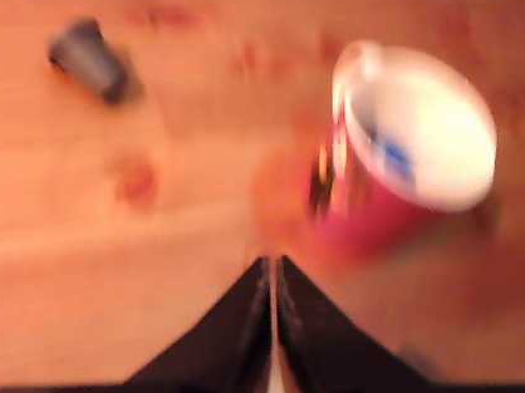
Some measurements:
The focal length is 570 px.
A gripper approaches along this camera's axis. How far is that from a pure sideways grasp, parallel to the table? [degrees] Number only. 56
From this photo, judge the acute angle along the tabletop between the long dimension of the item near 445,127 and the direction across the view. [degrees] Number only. 73
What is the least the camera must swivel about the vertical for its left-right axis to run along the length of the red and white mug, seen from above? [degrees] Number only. 70
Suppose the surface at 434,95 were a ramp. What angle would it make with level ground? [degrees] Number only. 78
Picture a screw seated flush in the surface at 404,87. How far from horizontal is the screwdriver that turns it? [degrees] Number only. 11
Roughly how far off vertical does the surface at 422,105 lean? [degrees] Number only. 10
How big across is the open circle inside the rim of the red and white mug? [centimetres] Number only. 7.6
